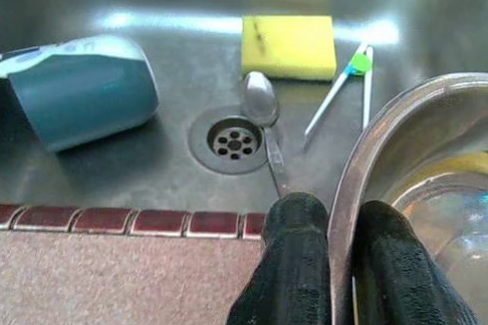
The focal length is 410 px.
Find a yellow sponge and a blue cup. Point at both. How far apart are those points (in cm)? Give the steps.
Yellow sponge: pixel (287, 44), depth ≈ 39.8 cm
Blue cup: pixel (76, 86), depth ≈ 29.1 cm
Difference in the image plane ≈ 16.2 cm
Depth difference = 39.8 − 29.1 = 10.7 cm
Total distance = √(difference in the image plane² + depth difference²) = √(16.2² + 10.7²) = 19.4 cm
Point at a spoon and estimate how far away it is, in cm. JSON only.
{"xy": [263, 113], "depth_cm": 37.4}
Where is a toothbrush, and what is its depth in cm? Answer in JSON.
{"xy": [336, 93], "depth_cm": 40.4}
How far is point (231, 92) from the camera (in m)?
0.393
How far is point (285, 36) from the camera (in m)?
0.402
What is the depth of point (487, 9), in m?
0.308
